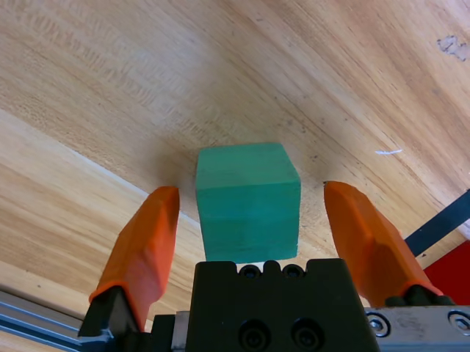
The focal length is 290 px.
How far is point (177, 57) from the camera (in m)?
0.122
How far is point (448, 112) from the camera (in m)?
0.142
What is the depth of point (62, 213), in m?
0.156
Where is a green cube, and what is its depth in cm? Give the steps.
Location: (247, 183)
Edges: (198, 207), (300, 199)
Span in the image = √((300 − 198)² + (207 − 199)²) = 102 px
True span ≈ 3.9 cm
Distance from the camera = focal length × true span ÷ span in the image = 290 × 3.9 ÷ 102 = 11.1 cm
